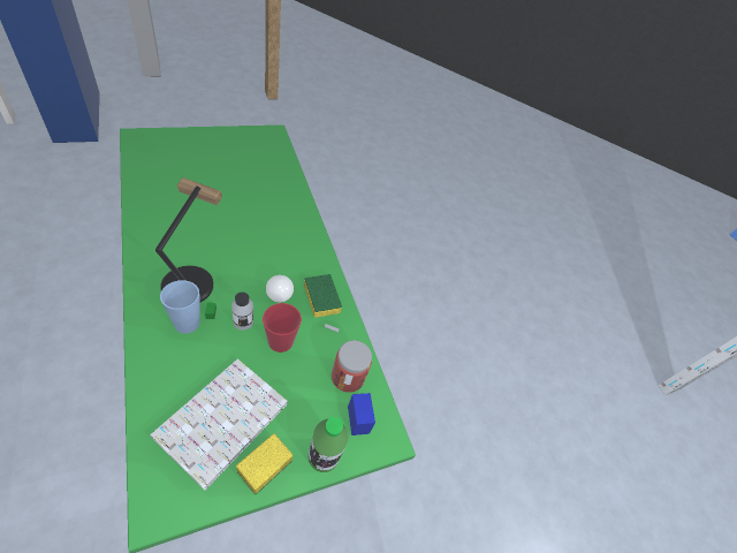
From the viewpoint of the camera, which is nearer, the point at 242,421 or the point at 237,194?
the point at 242,421

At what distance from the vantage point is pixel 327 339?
102.0cm

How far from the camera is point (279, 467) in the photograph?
0.79 metres

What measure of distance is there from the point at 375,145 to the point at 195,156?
158.3 cm

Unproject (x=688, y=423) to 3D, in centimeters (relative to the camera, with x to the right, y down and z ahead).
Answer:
(138.2, 63.5, 184.4)

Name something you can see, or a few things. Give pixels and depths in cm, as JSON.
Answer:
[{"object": "book", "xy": [219, 423], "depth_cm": 83.3}, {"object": "cup", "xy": [281, 324], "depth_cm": 99.0}, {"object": "ball", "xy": [279, 288], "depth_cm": 101.4}, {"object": "bottle", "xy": [242, 311], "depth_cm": 94.0}]

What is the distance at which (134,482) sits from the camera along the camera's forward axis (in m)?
0.76

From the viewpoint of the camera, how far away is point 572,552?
56.24 inches

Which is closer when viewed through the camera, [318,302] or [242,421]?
[242,421]

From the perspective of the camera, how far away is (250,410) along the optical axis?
0.86 meters

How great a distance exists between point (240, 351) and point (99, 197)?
155.2 centimetres

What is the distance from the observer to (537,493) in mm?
1530

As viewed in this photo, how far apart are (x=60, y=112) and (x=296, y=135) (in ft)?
3.95

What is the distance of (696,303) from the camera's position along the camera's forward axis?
2356 mm

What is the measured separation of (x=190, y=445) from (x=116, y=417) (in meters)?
0.82

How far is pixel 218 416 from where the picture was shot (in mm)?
841

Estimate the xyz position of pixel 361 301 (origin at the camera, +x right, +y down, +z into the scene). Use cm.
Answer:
(-3.4, 11.2, 192.7)

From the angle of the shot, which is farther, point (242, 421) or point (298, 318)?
point (298, 318)
